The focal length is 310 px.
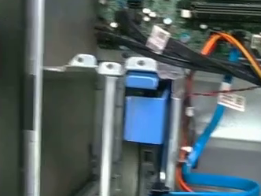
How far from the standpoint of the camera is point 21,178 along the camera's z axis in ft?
0.601

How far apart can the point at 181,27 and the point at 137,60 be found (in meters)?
0.144

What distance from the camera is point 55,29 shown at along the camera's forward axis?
0.232 meters

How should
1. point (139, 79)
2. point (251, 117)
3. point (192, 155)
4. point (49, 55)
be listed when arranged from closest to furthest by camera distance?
point (139, 79)
point (49, 55)
point (192, 155)
point (251, 117)

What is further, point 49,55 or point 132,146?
point 49,55

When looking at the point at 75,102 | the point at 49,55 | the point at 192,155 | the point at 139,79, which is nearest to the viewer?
the point at 139,79

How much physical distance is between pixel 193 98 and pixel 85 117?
0.372ft

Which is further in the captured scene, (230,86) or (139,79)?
(230,86)

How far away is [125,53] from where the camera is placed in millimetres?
327

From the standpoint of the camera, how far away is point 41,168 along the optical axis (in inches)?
8.83

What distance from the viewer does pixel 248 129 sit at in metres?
0.316

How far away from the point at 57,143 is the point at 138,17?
143mm

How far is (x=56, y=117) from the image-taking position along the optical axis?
252 mm

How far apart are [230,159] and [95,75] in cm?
17.0

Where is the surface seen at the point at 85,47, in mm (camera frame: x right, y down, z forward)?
(-41, -47, 299)

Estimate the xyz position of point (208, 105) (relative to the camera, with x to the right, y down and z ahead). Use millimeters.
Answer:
(82, 7, 322)

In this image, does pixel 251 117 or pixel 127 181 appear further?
pixel 251 117

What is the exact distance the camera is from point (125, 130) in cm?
18.1

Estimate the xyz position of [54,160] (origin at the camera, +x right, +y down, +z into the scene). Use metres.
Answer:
(-0.060, 0.049, 0.249)

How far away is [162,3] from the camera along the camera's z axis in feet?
1.006

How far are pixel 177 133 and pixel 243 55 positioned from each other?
4.23 inches

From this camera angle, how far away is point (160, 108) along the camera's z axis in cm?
17.6

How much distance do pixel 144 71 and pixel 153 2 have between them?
0.505 feet
